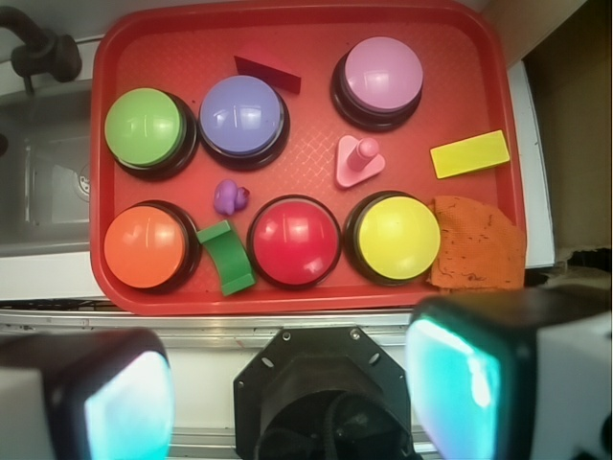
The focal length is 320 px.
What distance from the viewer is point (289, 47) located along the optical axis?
310mm

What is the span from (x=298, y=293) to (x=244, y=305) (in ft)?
0.164

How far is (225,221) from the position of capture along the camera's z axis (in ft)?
0.921

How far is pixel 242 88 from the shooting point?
0.271 metres

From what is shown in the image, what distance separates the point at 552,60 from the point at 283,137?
289 mm

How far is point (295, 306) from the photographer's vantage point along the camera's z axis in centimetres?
28.7

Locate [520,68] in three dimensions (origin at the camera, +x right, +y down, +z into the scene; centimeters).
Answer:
(25.1, -18.1, 31.9)

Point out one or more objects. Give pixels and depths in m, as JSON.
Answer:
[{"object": "red tray", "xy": [173, 49], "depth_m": 0.309}, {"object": "pink button", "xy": [380, 78], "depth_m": 0.272}, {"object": "pink toy bolt", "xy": [359, 159], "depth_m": 0.259}]

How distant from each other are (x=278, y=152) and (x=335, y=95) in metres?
0.076

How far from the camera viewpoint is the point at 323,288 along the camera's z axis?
0.971 ft

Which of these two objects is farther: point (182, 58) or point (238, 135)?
point (182, 58)

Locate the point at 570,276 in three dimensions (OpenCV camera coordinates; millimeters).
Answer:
(283, 43, 297)

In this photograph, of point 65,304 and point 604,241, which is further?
point 65,304

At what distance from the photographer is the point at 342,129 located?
304mm

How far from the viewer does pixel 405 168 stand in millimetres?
302

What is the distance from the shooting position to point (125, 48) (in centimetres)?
30.9

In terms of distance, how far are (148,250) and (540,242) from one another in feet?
1.237
